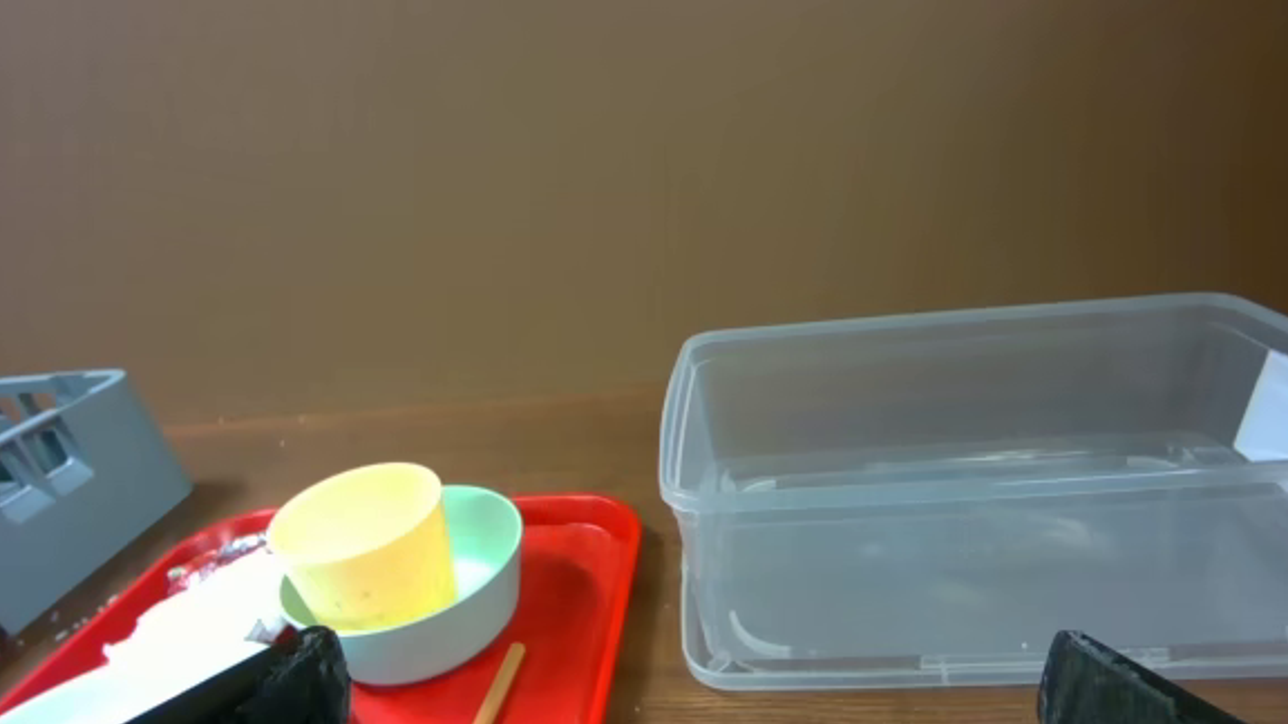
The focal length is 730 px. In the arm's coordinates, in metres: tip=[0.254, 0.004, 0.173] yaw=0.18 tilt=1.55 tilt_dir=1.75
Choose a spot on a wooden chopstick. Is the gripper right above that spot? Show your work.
Wooden chopstick: at (493, 700)
Where the gripper would land: below the image
Offset right in the image ~ -0.111 m
Offset up in the image ~ 0.163 m
Image right, in the arm's axes = (cos(yaw), sin(yaw)) = (cos(0.18), sin(0.18)) = (0.984, 0.179)
Image up, in the arm's axes = (-sin(yaw), cos(yaw)) = (-0.179, 0.984)
Move = offset right * image right + offset up * image up = -0.111 * (0.984, 0.179) + 0.163 * (-0.179, 0.984) = (-0.138, 0.141) m
Goal = tip + move = (0.254, 0.004) + (-0.138, 0.141) = (0.116, 0.145) m
Distance to move = sqrt((-0.138)**2 + 0.141**2) = 0.197 m
Lined up (within 0.02 m)? 0.197 >= 0.02, so no
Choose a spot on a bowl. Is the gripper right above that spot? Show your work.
Bowl: at (399, 655)
Where the gripper would land: below the image
Offset right in the image ~ -0.149 m
Offset up in the image ~ 0.169 m
Image right, in the arm's axes = (cos(yaw), sin(yaw)) = (cos(0.18), sin(0.18)) = (0.984, 0.179)
Image up, in the arm's axes = (-sin(yaw), cos(yaw)) = (-0.179, 0.984)
Move = offset right * image right + offset up * image up = -0.149 * (0.984, 0.179) + 0.169 * (-0.179, 0.984) = (-0.177, 0.140) m
Goal = tip + move = (0.254, 0.004) + (-0.177, 0.140) = (0.077, 0.144) m
Distance to move = sqrt((-0.177)**2 + 0.140**2) = 0.226 m
Lined up (within 0.02 m)? 0.226 >= 0.02, so no
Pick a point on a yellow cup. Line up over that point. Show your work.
Yellow cup: at (358, 544)
Where the gripper would land: below the image
Offset right in the image ~ -0.166 m
Offset up in the image ~ 0.196 m
Image right, in the arm's axes = (cos(yaw), sin(yaw)) = (cos(0.18), sin(0.18)) = (0.984, 0.179)
Image up, in the arm's axes = (-sin(yaw), cos(yaw)) = (-0.179, 0.984)
Move = offset right * image right + offset up * image up = -0.166 * (0.984, 0.179) + 0.196 * (-0.179, 0.984) = (-0.198, 0.163) m
Goal = tip + move = (0.254, 0.004) + (-0.198, 0.163) = (0.056, 0.167) m
Distance to move = sqrt((-0.198)**2 + 0.163**2) = 0.256 m
Already lined up (within 0.02 m)? 0.256 >= 0.02, so no
